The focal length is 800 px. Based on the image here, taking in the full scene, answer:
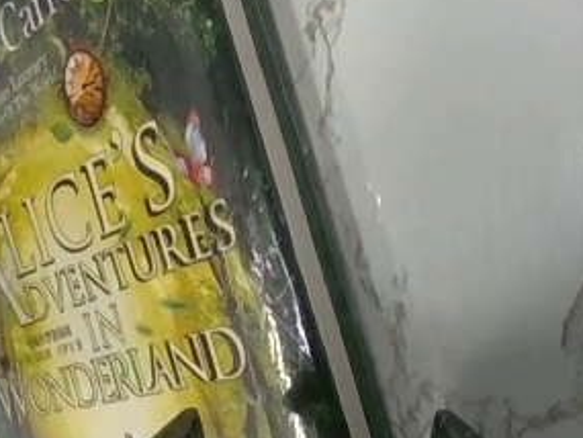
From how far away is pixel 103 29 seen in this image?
0.173 m

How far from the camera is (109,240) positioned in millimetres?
184

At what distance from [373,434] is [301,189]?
0.051 m

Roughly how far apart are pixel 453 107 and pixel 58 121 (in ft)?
0.319

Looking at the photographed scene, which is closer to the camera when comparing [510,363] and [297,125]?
[510,363]

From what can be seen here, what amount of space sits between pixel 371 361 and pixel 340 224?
0.028 metres

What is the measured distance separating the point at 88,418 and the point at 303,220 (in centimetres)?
9.0

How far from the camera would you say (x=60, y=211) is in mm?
196

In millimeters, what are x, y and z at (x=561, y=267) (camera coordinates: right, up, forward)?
(44, -8, 127)

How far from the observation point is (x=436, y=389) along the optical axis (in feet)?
0.482

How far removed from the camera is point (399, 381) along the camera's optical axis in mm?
152

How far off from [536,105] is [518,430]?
0.056m

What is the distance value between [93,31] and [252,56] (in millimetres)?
42

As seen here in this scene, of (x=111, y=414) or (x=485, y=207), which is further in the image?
(x=111, y=414)

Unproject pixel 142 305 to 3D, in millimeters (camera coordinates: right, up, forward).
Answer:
(-33, -20, 179)

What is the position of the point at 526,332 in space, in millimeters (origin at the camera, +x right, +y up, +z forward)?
(40, -19, 133)

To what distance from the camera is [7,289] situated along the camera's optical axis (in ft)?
0.728

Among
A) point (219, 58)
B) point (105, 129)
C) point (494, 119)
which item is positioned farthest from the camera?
point (105, 129)

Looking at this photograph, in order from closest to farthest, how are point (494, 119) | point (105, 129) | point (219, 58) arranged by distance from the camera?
point (494, 119)
point (219, 58)
point (105, 129)

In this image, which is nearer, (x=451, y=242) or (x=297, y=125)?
(x=451, y=242)

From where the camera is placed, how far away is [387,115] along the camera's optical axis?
14.6cm

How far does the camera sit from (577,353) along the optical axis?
0.416 feet

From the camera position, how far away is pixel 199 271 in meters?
0.164
